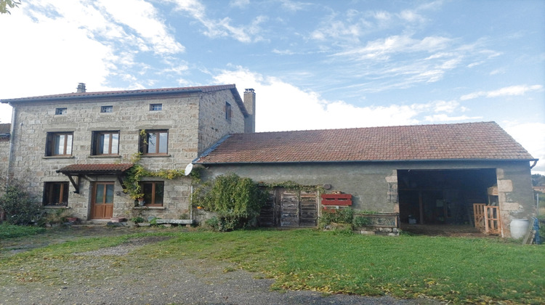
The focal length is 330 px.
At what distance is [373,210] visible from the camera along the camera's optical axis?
12.9m

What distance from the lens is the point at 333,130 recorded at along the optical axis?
17.3m

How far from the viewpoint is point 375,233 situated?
1215 centimetres

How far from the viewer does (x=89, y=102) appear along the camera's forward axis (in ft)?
54.1

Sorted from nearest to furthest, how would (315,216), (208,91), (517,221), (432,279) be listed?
(432,279)
(517,221)
(315,216)
(208,91)

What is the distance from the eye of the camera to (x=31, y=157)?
16562mm

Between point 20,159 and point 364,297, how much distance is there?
1823cm

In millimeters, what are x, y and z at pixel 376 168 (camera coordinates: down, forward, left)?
(615, 13094, -4103)

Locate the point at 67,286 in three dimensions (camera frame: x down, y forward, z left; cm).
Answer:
(244, 605, 372)

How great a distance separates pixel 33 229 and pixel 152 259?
8613 millimetres

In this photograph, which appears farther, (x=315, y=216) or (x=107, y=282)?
(x=315, y=216)

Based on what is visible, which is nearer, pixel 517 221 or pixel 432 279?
pixel 432 279

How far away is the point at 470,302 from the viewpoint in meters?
4.84

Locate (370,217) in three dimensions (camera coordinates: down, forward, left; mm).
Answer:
(2402, 12289, -3636)

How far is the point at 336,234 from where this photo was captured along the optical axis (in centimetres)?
1196

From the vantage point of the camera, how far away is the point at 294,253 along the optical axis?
842cm

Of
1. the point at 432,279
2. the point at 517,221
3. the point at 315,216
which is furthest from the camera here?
the point at 315,216

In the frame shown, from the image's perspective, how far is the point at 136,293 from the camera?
561cm

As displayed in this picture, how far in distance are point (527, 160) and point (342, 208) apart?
259 inches

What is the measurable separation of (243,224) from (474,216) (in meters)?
10.7

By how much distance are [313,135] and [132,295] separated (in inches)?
498

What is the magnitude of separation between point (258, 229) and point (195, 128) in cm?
556
